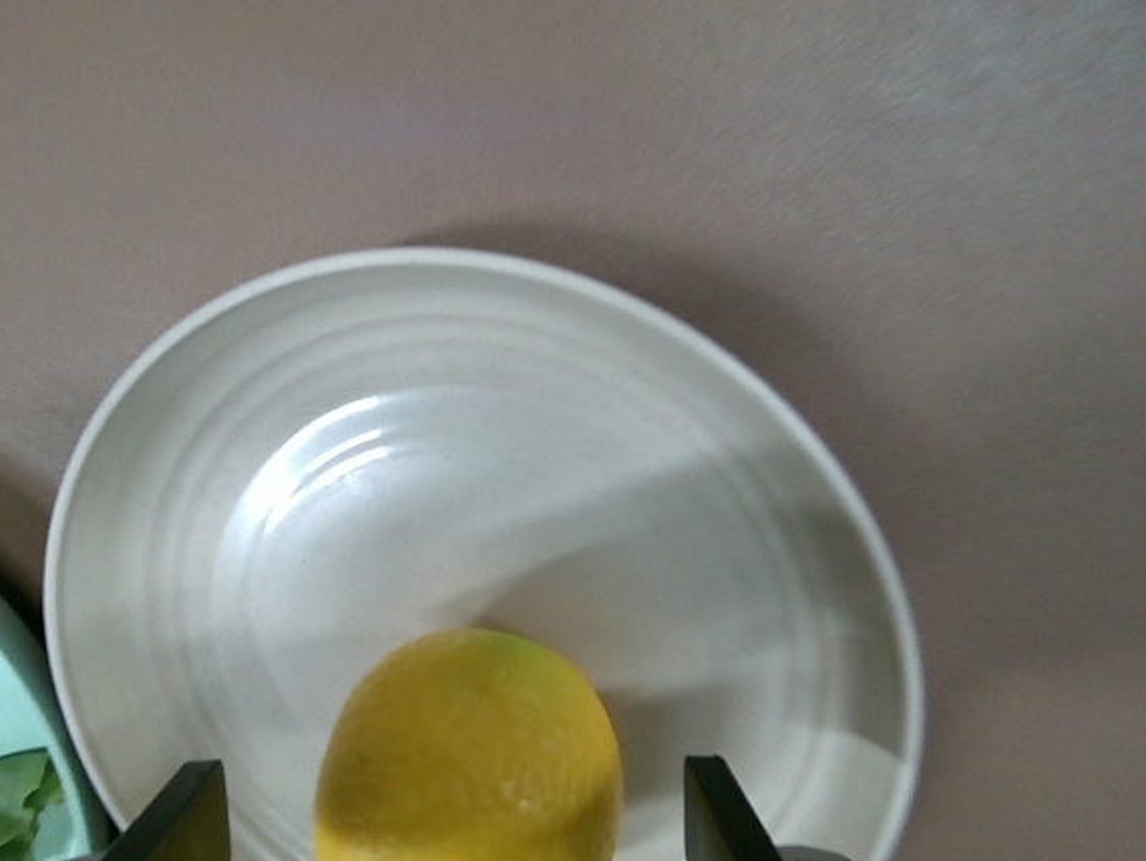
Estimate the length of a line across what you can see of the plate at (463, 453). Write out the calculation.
True size ~ 19.1 cm
Opposite edges: (45, 606), (907, 606)
Apparent size = 907 - 45 = 862 px
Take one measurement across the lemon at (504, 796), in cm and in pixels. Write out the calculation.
True size ~ 5.9 cm
Opposite edges: (316, 796), (622, 796)
Apparent size = 622 - 316 = 306 px
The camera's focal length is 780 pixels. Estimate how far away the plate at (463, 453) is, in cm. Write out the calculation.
Distance from the camera = focal length * true size / apparent size = 780 * 19.1 / 862 = 17.3 cm
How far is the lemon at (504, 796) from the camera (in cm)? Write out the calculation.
Distance from the camera = focal length * true size / apparent size = 780 * 5.9 / 306 = 15.0 cm
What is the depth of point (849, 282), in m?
0.14
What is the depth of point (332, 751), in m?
0.15
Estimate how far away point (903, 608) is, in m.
0.15
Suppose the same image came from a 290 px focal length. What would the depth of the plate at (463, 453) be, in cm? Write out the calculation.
Distance from the camera = focal length * true size / apparent size = 290 * 19.1 / 862 = 6.4 cm
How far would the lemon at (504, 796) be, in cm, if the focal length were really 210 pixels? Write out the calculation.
Distance from the camera = focal length * true size / apparent size = 210 * 5.9 / 306 = 4.0 cm
